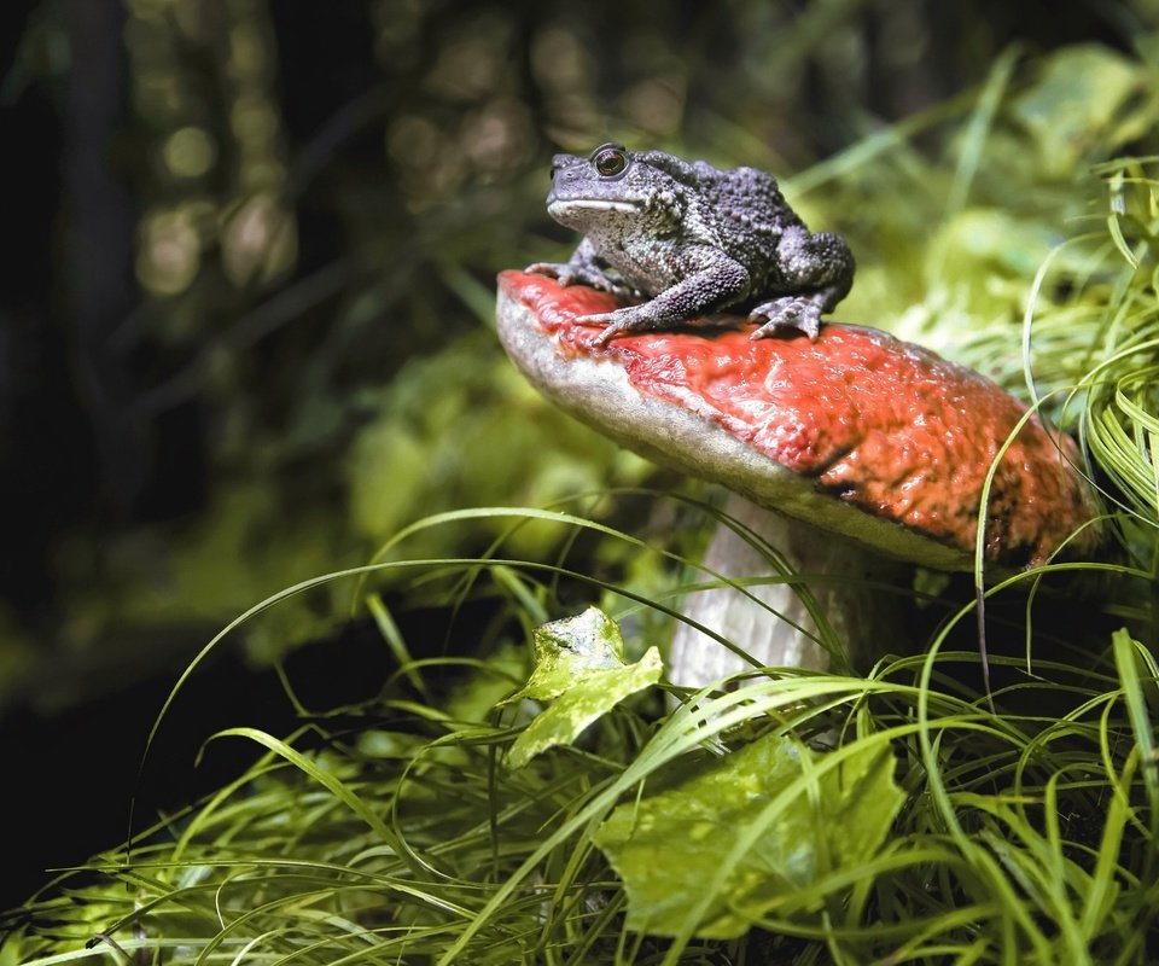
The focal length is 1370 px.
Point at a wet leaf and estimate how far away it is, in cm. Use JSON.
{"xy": [747, 834], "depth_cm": 25.7}
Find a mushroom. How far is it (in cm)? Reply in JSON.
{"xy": [807, 465], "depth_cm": 29.5}
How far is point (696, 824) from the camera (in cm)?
27.8
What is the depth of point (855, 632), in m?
0.361
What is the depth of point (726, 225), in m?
0.343
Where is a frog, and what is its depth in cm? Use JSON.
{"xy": [691, 244], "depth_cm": 33.9}
